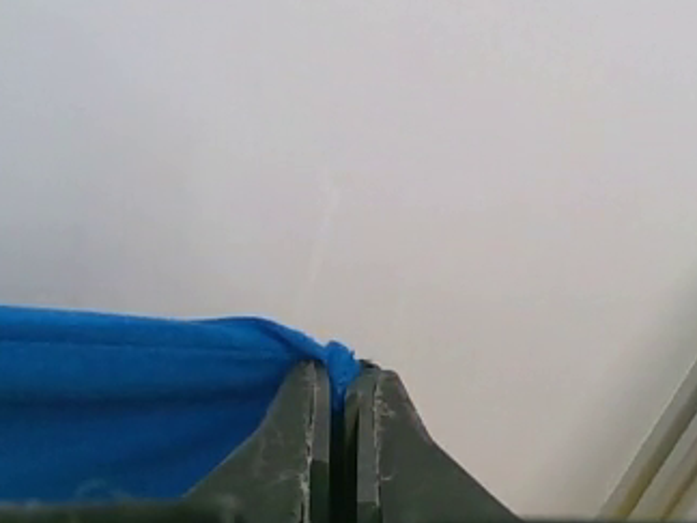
From where this photo was taken, how far away is the surface at column 82, row 130?
Answer: 0.326 metres.
Find the distance between the surface at column 168, row 80 and the camera.
Answer: 0.324 metres.
If I'm looking through this camera, how far away is the surface at column 603, row 5?
Answer: 0.347 metres.
Quick one: depth of the surface at column 338, row 246?
Answer: 0.380 metres.
Taking 0.8 metres as the threshold, is the surface at column 631, row 412 beyond it from the camera?
Answer: No.
Tell me if the surface at column 657, row 377 is farther away than the surface at column 29, row 181.
Answer: Yes.
From the surface at column 338, row 246, how far is the surface at column 631, row 412?
Answer: 0.220 metres.
